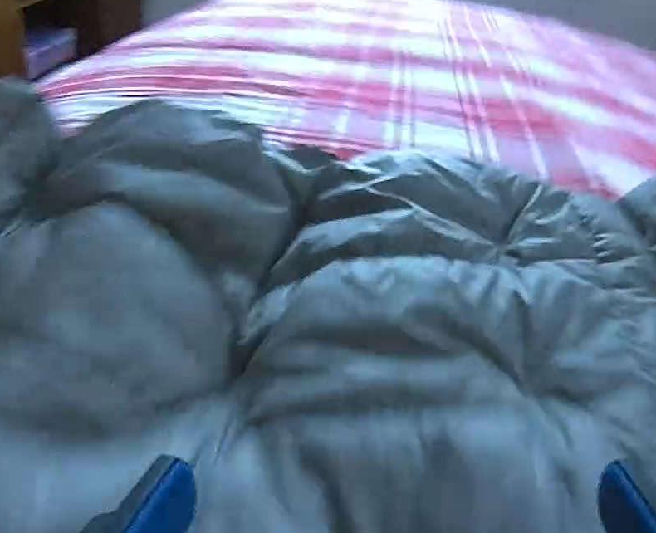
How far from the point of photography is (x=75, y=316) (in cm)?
18.5

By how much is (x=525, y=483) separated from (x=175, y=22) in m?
0.87

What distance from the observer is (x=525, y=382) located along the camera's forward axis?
0.573 feet

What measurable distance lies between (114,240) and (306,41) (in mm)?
537

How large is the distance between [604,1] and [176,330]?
213.7cm

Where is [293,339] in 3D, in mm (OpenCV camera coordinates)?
(-13, 27, 187)

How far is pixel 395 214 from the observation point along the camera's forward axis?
0.774 ft

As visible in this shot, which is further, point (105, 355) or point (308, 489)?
point (105, 355)

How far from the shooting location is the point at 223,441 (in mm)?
160

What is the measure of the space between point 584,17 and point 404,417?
2110 mm

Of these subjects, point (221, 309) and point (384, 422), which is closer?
point (384, 422)

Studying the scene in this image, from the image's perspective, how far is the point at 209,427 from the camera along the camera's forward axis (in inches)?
6.48

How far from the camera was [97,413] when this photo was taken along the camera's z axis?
0.16 metres

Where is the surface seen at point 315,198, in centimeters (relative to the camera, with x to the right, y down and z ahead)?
(-0.6, -3.5, 25.8)

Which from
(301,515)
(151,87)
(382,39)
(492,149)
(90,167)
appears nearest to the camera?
(301,515)

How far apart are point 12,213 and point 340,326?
0.613 feet

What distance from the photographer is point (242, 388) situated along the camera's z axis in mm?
178

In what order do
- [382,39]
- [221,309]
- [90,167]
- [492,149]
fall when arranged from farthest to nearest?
[382,39], [492,149], [90,167], [221,309]

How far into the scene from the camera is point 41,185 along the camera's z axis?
249 millimetres

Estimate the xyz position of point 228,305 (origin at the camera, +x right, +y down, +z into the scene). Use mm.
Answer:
(-41, 15, 207)

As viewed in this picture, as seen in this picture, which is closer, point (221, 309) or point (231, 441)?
point (231, 441)

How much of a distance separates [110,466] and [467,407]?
0.406 ft

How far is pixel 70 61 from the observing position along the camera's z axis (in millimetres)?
1720
